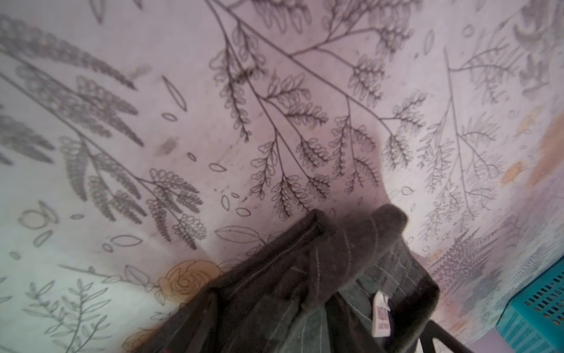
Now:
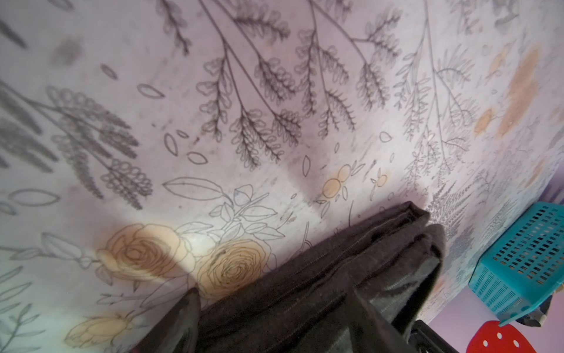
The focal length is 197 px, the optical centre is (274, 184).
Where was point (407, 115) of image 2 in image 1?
[430, 172]
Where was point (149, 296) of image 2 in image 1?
hidden
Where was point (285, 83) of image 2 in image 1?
[320, 155]
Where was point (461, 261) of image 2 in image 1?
[487, 302]
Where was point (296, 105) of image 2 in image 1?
[327, 170]
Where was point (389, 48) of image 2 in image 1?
[414, 122]
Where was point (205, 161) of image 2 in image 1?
[249, 214]
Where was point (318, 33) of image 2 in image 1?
[351, 117]
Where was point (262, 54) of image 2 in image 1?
[303, 136]
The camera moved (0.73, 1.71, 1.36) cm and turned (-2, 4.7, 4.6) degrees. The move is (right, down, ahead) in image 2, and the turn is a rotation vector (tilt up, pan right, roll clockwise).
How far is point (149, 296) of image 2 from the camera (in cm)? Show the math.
Same point in image 1: hidden, so can't triangulate
Depth by eye ~ 8.3 cm
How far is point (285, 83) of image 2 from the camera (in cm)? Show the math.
Same point in image 1: (320, 155)
Lens distortion: small, but non-square pixels can throw off triangulation
Depth by eye ~ 6.8 cm
